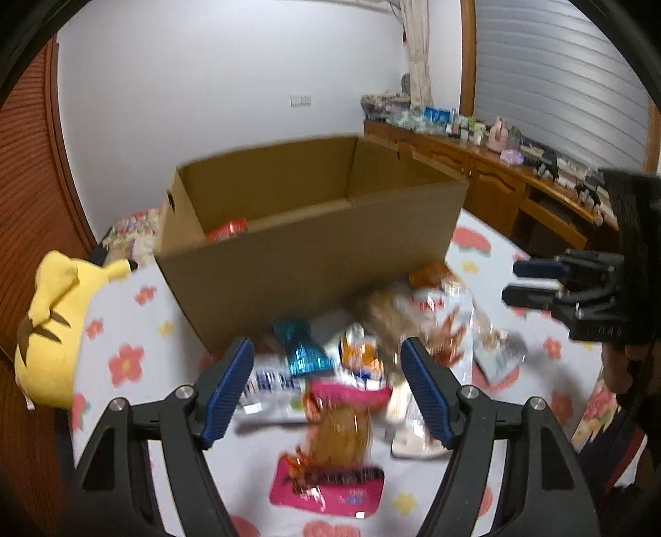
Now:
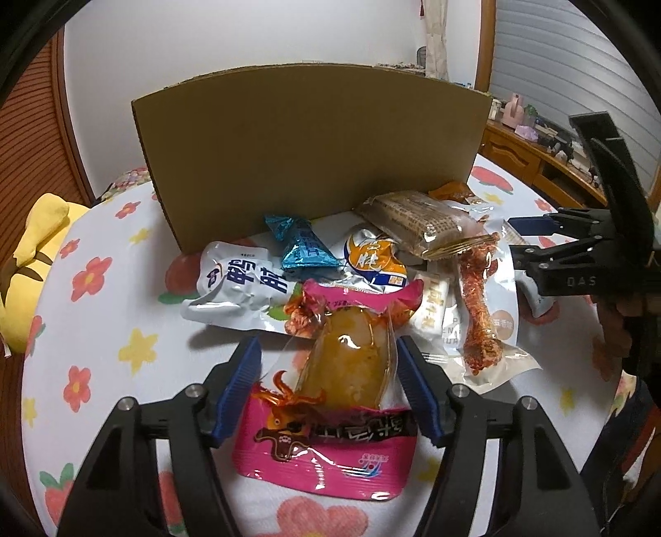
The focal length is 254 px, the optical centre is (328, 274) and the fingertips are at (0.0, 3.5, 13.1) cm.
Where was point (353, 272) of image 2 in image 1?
[344, 371]
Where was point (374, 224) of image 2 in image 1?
[362, 321]
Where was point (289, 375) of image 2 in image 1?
[304, 446]
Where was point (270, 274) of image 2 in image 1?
[286, 379]
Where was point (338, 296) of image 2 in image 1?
[334, 393]
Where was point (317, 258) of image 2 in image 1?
[316, 363]
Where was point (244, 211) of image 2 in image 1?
[255, 316]
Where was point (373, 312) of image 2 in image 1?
[358, 407]
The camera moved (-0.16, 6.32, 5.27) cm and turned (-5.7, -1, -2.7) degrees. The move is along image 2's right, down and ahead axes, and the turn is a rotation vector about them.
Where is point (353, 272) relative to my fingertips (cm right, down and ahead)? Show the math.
Match in image 1: (344, 371)
Lens distortion: too large to triangulate
Depth by eye ≈ 15.6 cm
Right of the camera = (x − centre x) × depth ÷ focal length = (353 − 328) × 15.6 ÷ 254 = 1.5 cm
Down from the camera = (y − centre y) × depth ÷ focal length = (272 − 274) × 15.6 ÷ 254 = -0.1 cm
Offset = (right, down, depth) − fingertips = (1.5, -0.1, 15.6) − (0.0, 3.5, 13.1) = (1.5, -3.6, 2.5) cm
Between the fingers? no
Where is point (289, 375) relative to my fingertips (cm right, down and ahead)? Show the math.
Match in image 1: (304, 446)
Lens distortion: too large to triangulate
Depth by eye ≈ 11.9 cm
Right of the camera ≈ -2.0 cm
Down from the camera ≈ 5.1 cm
Offset = (right, down, depth) − fingertips = (-2.0, 5.1, 11.9) − (0.0, 3.5, 13.1) = (-2.0, 1.6, -1.2) cm
Between the fingers? maybe
